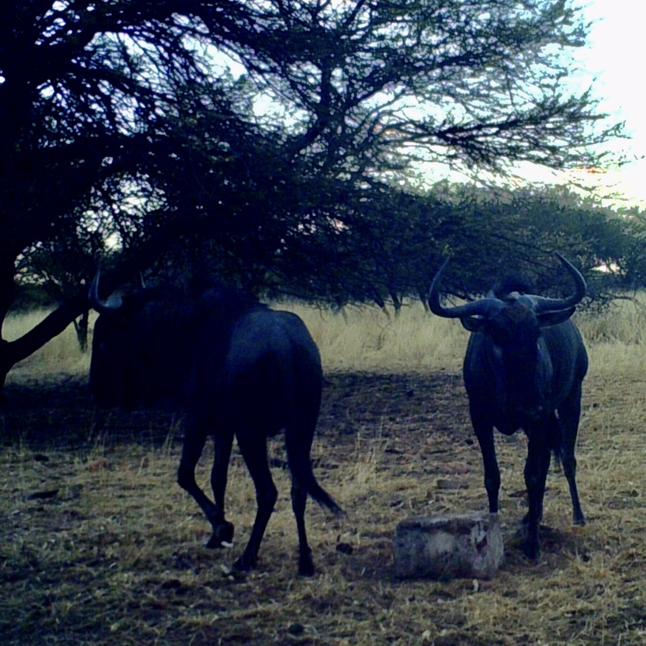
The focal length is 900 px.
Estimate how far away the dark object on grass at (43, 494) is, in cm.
640.6
